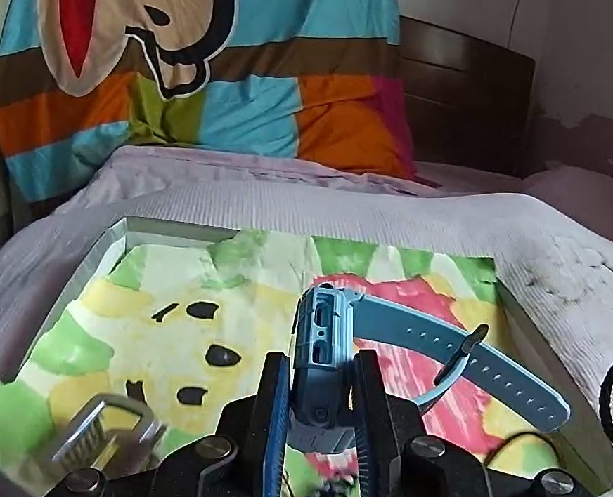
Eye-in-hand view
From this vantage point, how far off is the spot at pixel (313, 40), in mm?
About 1236 mm from the camera.
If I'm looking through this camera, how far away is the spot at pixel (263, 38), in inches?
Roughly 48.2 in from the viewpoint.
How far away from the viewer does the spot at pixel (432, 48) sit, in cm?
Roughly 144.3 cm.
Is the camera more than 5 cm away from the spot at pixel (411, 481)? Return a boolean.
True
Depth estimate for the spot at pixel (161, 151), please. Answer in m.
1.020 m or so.
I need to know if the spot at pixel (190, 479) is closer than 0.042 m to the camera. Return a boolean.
False
